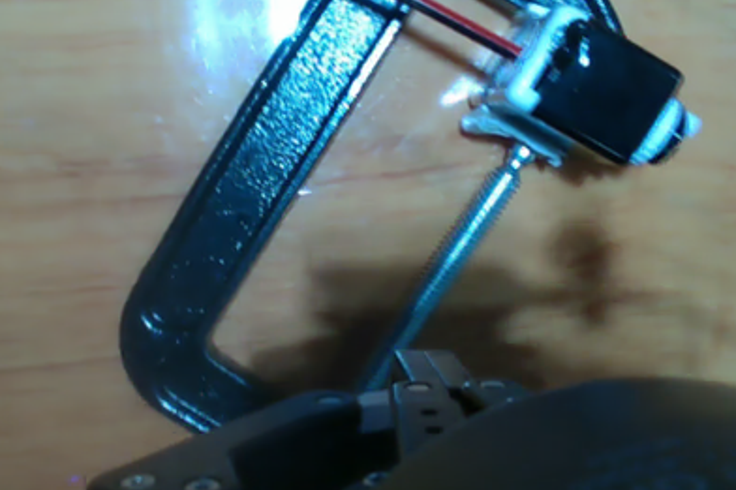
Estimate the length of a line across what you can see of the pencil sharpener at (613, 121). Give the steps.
Actual size ≈ 7.9 cm
Edges: (508, 62), (671, 155)
Size in pixels = √((671 - 508)² + (155 - 62)²) = 188 px
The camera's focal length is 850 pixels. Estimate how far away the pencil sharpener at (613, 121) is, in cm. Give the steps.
Distance = focal length × actual size / size in pixels = 850 × 7.9 / 188 = 35.7 cm
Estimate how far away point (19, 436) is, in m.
0.437
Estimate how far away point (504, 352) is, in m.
0.427
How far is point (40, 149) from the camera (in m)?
0.427
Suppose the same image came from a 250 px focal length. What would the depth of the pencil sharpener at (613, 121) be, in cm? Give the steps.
Distance = focal length × actual size / size in pixels = 250 × 7.9 / 188 = 10.5 cm
